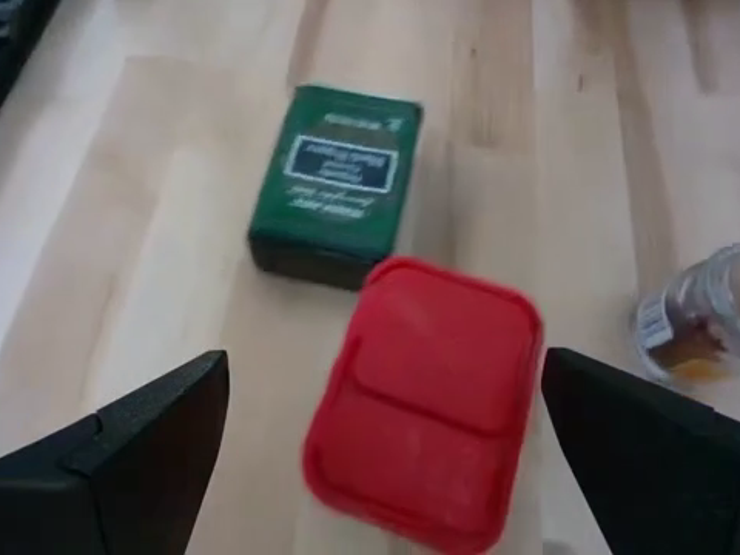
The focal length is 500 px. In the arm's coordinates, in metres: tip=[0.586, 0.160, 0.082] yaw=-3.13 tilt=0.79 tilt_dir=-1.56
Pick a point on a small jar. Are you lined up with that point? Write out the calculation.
Small jar: pixel (736, 315)
Where the gripper would land if lowered vertically: (385, 379)
Error right in the picture: about 0.116 m
Error up in the picture: about 0.029 m
Picture right, in the arm's axes = (cos(yaw), sin(yaw)) = (cos(-3.13), sin(-3.13)) = (-1.000, -0.012)
Picture up, in the arm's axes = (-sin(yaw), cos(yaw)) = (0.012, -1.000)
Move = error right * picture right + error up * picture up = 0.116 * (-1.000, -0.012) + 0.029 * (0.012, -1.000) = (-0.116, -0.030) m
Goal = tip + move = (0.586, 0.160) + (-0.116, -0.030) = (0.470, 0.130) m
Distance to move = sqrt((-0.116)^2 + (-0.030)^2) = 0.120 m
Lined up (within 0.02 m)? 0.120 >= 0.02, so no
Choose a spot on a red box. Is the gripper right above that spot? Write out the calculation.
Red box: pixel (418, 429)
Where the gripper would land if lowered vertically: (385, 379)
Error right in the picture: about 0.008 m
Error up in the picture: about -0.011 m
Picture right, in the arm's axes = (cos(yaw), sin(yaw)) = (cos(-3.13), sin(-3.13)) = (-1.000, -0.012)
Picture up, in the arm's axes = (-sin(yaw), cos(yaw)) = (0.012, -1.000)
Move = error right * picture right + error up * picture up = 0.008 * (-1.000, -0.012) + (-0.011) * (0.012, -1.000) = (-0.008, 0.011) m
Goal = tip + move = (0.586, 0.160) + (-0.008, 0.011) = (0.578, 0.171) m
Distance to move = sqrt((-0.008)^2 + 0.011^2) = 0.014 m
Lined up (within 0.02 m)? 0.014 < 0.02, so yes
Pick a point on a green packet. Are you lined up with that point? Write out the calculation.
Green packet: pixel (332, 198)
Where the gripper would land if lowered vertically: (385, 379)
Error right in the picture: about -0.014 m
Error up in the picture: about 0.086 m
Picture right, in the arm's axes = (cos(yaw), sin(yaw)) = (cos(-3.13), sin(-3.13)) = (-1.000, -0.012)
Picture up, in the arm's axes = (-sin(yaw), cos(yaw)) = (0.012, -1.000)
Move = error right * picture right + error up * picture up = -0.014 * (-1.000, -0.012) + 0.086 * (0.012, -1.000) = (0.015, -0.086) m
Goal = tip + move = (0.586, 0.160) + (0.015, -0.086) = (0.601, 0.074) m
Distance to move = sqrt(0.015^2 + (-0.086)^2) = 0.087 m
Lined up (within 0.02 m)? 0.087 >= 0.02, so no
